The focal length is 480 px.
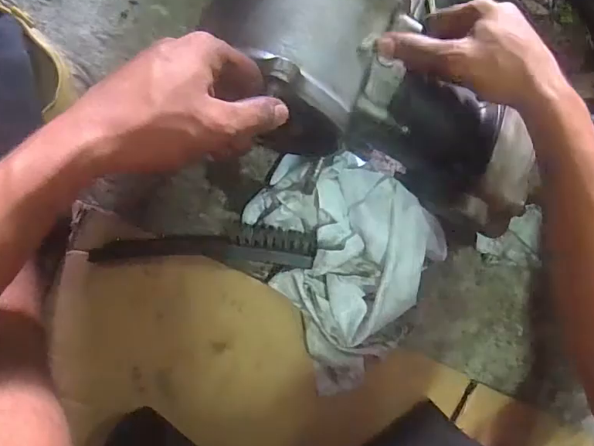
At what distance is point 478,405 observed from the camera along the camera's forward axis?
1.705 ft

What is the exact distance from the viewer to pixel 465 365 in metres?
0.53

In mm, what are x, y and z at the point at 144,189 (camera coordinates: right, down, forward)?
(-150, -38, 456)

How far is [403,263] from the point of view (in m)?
0.46

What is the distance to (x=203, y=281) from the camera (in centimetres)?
46.4

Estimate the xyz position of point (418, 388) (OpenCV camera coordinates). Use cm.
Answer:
(14.1, 19.0, 51.6)

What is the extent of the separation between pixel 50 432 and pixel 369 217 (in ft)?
1.09

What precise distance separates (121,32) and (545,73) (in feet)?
1.31

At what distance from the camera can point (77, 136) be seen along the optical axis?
20.4 cm

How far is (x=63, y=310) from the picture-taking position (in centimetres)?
42.6

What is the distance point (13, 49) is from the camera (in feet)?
1.14

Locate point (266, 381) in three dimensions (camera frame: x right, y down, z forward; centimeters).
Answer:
(-3.3, 16.3, 47.2)

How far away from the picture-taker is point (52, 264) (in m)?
0.43

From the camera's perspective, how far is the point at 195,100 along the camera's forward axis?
0.23 meters
